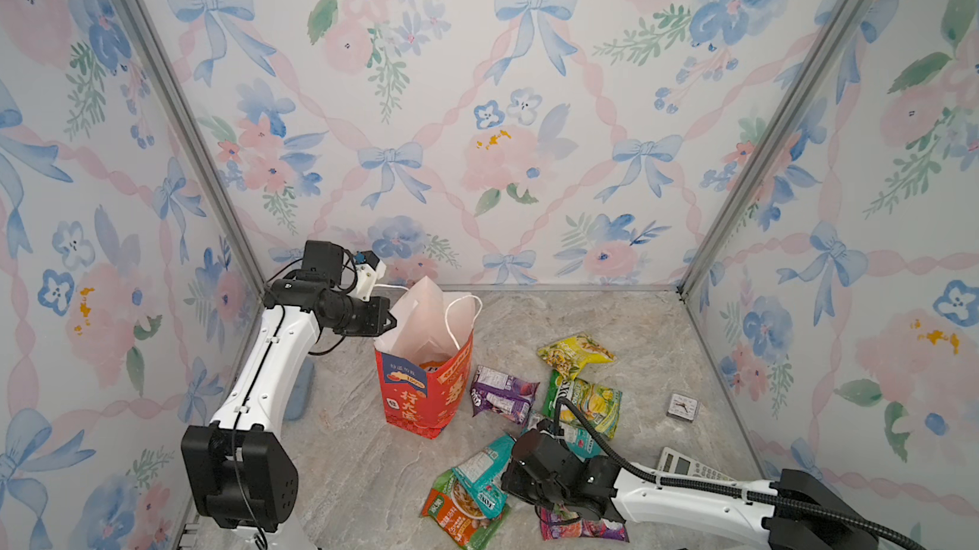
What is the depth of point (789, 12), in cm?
77.3
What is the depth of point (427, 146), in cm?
97.0
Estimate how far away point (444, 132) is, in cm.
94.3
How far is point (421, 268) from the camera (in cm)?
122.0
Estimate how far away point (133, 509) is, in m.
0.762
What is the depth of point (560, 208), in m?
1.081
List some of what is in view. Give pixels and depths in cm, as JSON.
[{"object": "purple snack packet", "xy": [505, 396], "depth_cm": 97.1}, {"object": "yellow corn snack bag", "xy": [569, 357], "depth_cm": 104.3}, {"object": "small white square clock", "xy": [681, 408], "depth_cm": 97.2}]
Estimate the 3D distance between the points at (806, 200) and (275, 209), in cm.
113.6
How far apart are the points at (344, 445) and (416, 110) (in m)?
0.711
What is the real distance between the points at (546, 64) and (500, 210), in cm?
32.4
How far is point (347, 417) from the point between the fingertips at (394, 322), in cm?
27.9
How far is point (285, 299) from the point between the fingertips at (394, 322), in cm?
28.2
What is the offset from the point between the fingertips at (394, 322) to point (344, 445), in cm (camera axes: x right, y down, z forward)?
-11.7, 25.8, 9.7
